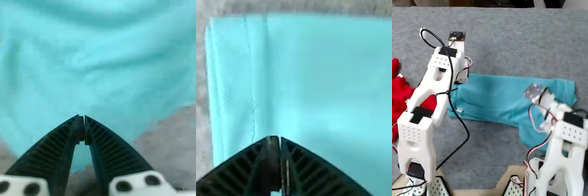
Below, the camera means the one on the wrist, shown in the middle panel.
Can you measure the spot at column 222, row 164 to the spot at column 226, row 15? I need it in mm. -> Around 54 mm.
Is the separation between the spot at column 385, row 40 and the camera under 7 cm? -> No.
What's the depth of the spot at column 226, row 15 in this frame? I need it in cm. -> Somewhere near 13.3 cm.
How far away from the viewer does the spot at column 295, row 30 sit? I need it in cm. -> Approximately 13.3 cm.
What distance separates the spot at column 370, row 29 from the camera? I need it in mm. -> The spot at column 370, row 29 sits about 134 mm away.
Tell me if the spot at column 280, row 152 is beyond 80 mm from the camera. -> Yes.
